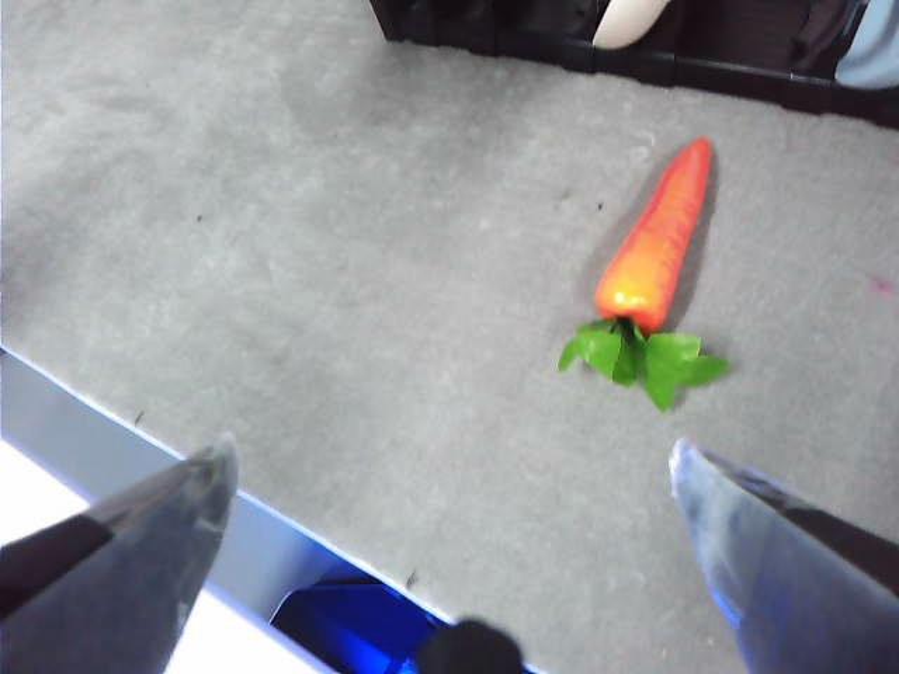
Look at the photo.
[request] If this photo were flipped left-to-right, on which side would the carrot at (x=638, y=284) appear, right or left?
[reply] left
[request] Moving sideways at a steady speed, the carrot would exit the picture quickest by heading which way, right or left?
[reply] right
